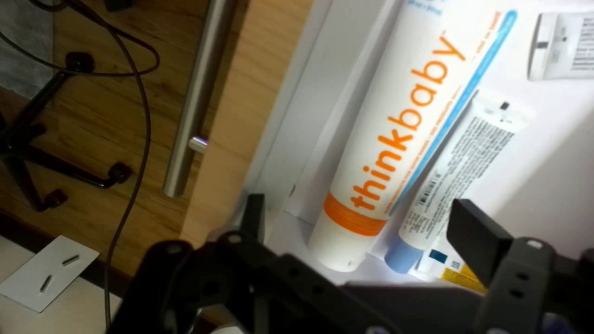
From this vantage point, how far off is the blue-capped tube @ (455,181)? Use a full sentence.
Measured from the camera, the blue-capped tube @ (455,181) is 182 mm away.
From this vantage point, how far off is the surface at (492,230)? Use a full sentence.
Measured from the camera, the surface at (492,230) is 127 mm away.
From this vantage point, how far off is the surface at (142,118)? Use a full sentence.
Measured from the camera, the surface at (142,118) is 1086 mm away.
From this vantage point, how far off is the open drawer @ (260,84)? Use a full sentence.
Measured from the camera, the open drawer @ (260,84) is 107 mm away.
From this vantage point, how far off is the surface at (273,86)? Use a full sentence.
Measured from the camera, the surface at (273,86) is 106 mm away.
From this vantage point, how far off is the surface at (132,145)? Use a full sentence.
Measured from the camera, the surface at (132,145) is 1143 mm away.
